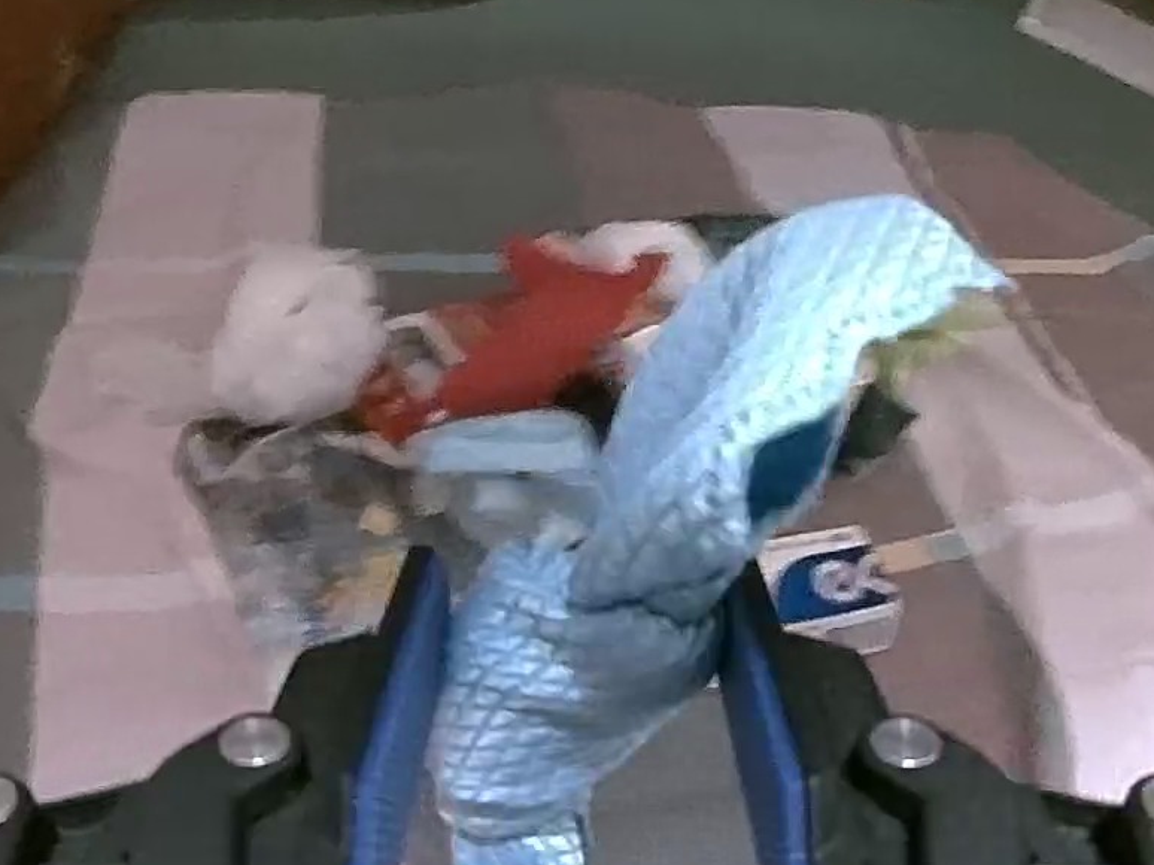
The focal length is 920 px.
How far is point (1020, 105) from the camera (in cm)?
81.3
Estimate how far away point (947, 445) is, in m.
0.429
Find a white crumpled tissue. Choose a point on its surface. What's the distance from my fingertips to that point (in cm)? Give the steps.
Where the fingertips would meet: at (575, 585), depth ~ 13.1 cm
White crumpled tissue: at (292, 324), depth ~ 33.9 cm
Ahead = object depth - fingertip depth = 33.9 - 13.1 = 20.8 cm
Right of the fingertips ~ -10.8 cm
Down from the fingertips ~ -4.3 cm
Straight-line distance = sqrt(ahead**2 + right**2 + down**2) = sqrt(20.8**2 + (-10.8)**2 + (-4.3)**2) = 23.8 cm
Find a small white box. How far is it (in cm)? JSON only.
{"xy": [829, 585], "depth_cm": 32.9}
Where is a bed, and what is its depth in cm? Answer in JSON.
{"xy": [1135, 100], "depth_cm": 92.1}
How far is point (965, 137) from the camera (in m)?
0.697
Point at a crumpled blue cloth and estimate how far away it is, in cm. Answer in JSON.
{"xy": [688, 488], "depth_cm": 10.2}
